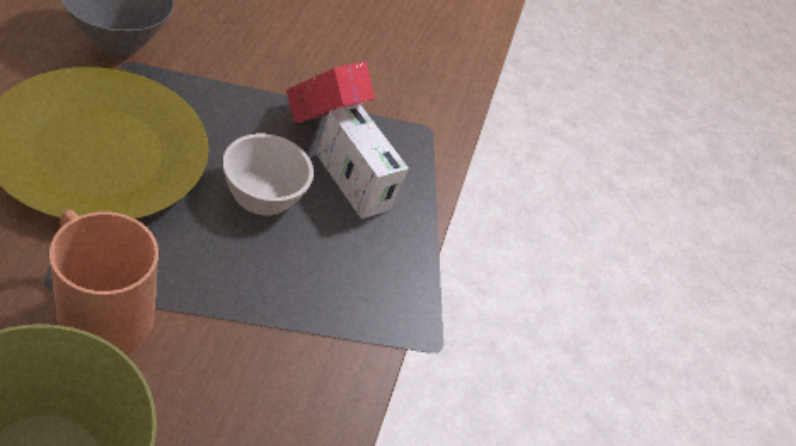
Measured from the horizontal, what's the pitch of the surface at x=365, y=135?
0 deg
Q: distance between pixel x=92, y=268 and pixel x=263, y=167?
24.7 centimeters
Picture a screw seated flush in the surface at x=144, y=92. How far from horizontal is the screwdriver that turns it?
68 deg
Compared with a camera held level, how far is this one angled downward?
46 deg
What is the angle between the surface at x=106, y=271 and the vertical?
0 deg
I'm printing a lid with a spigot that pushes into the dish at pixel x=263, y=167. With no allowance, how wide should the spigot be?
9.1 centimeters
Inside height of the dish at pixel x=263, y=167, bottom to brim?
4.1 centimeters
